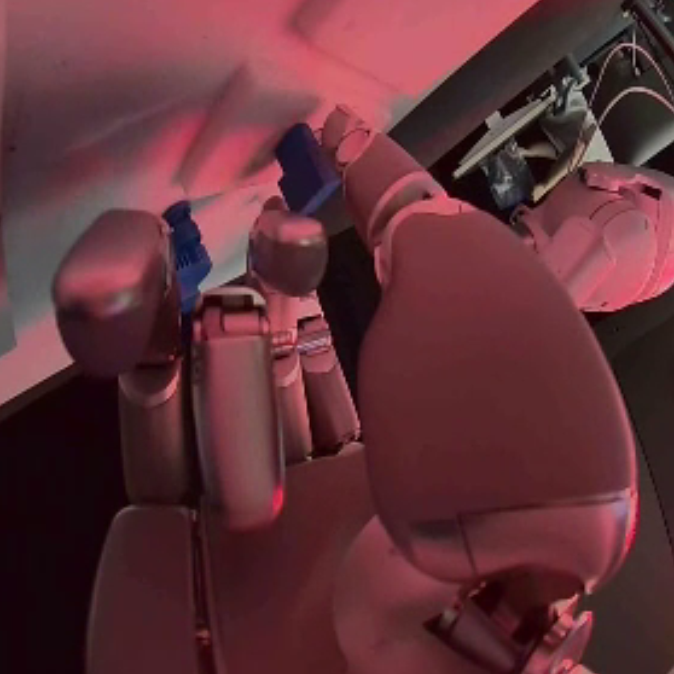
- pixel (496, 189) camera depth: 1.8 m
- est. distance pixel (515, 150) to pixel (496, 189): 0.3 m
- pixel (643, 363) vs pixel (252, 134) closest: Pixel (252, 134)
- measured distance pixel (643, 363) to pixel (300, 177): 2.5 m
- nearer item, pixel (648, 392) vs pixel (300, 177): Pixel (300, 177)
